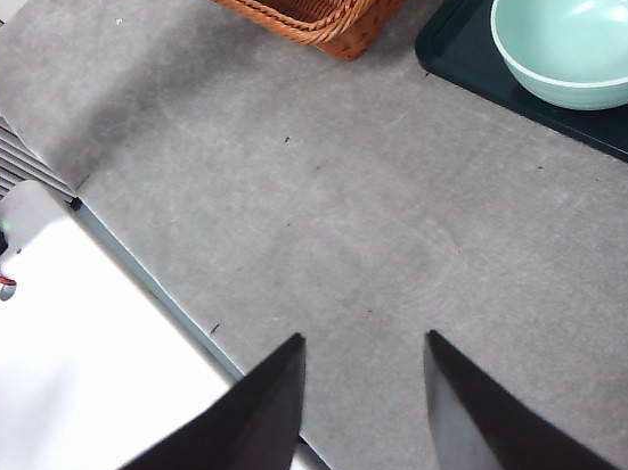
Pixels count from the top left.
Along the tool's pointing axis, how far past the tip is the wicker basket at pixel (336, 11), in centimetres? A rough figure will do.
29
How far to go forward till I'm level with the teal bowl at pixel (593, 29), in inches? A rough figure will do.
11
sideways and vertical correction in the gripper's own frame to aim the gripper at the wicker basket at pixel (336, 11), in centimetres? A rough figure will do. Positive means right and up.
[-2, 8]
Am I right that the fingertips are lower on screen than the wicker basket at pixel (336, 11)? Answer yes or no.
yes
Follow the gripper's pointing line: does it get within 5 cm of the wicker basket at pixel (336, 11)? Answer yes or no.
no
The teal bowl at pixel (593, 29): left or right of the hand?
right
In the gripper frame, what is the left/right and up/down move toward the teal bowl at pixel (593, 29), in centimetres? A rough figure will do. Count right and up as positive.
[16, 7]
